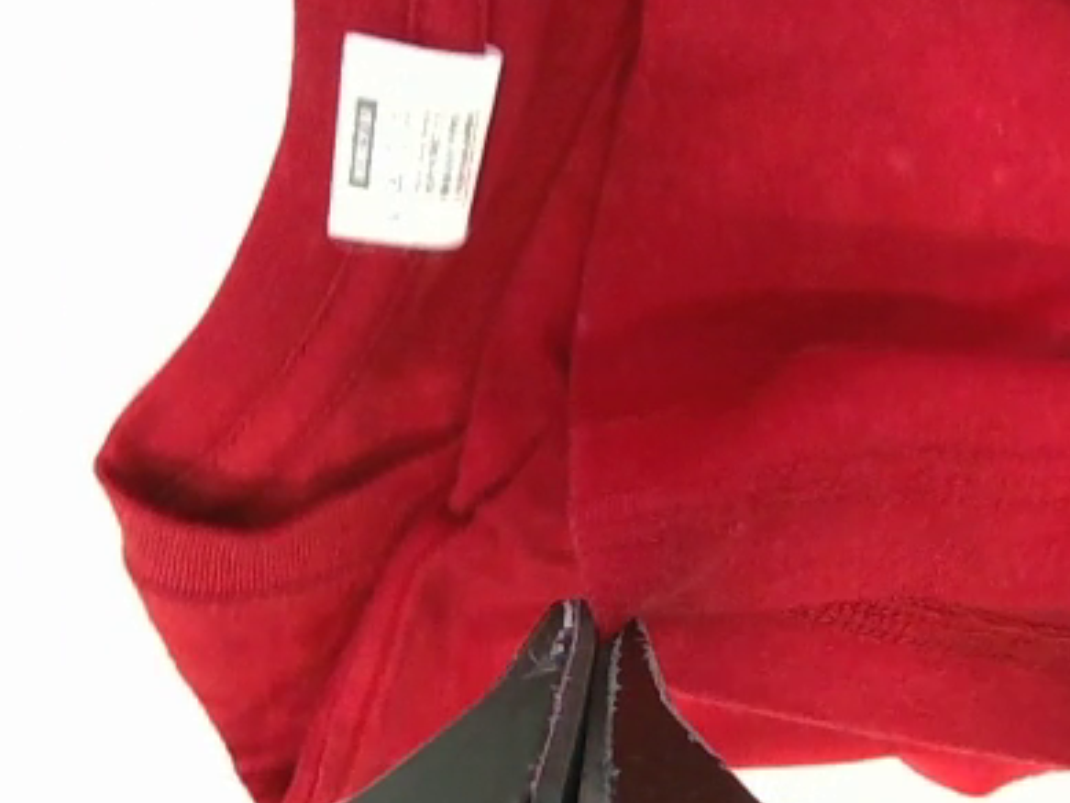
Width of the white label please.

2.0cm.

